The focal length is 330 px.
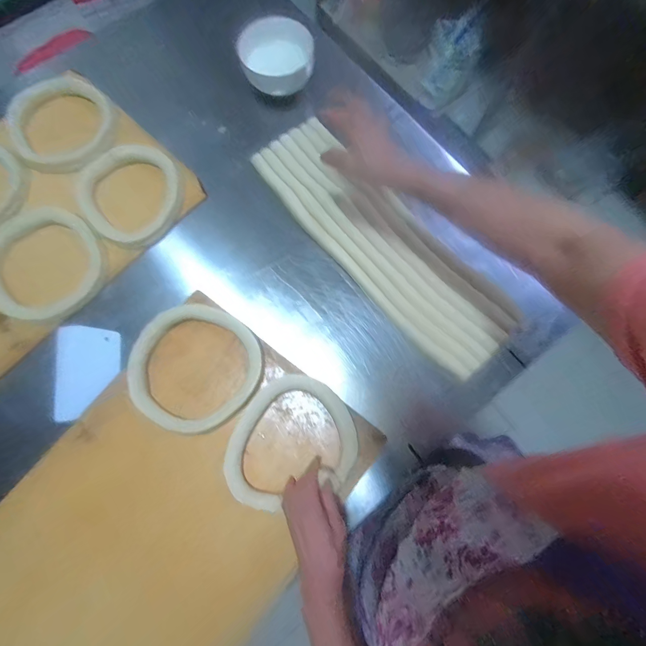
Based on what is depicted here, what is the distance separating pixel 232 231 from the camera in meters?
0.68

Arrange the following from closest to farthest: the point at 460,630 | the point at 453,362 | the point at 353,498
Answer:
the point at 460,630, the point at 353,498, the point at 453,362

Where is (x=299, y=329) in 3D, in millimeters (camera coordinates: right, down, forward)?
(-42, 12, 596)

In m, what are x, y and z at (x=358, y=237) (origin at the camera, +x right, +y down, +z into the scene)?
(0.067, -0.160, 0.626)

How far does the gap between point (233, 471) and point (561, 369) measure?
1.918 ft

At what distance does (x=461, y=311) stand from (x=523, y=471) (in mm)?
369

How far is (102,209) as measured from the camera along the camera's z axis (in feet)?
2.03

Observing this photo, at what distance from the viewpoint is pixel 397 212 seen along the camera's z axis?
0.64 m

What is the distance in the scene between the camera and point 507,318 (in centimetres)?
59.2

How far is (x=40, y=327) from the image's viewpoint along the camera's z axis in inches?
25.68

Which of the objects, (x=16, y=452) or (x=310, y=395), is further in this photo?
(x=16, y=452)

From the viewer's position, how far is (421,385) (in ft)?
1.91

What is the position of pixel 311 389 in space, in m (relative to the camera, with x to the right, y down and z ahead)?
(-0.019, 0.112, 0.562)

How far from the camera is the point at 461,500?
28.0 centimetres

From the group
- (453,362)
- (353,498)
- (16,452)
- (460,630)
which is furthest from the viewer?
(16,452)

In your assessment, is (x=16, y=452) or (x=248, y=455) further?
(x=16, y=452)

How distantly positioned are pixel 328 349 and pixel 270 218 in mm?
296

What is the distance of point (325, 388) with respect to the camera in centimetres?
55.7

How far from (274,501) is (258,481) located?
0.04 metres

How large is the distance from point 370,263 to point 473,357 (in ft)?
0.80

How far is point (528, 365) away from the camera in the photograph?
1.962 ft

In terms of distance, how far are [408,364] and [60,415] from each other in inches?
24.07
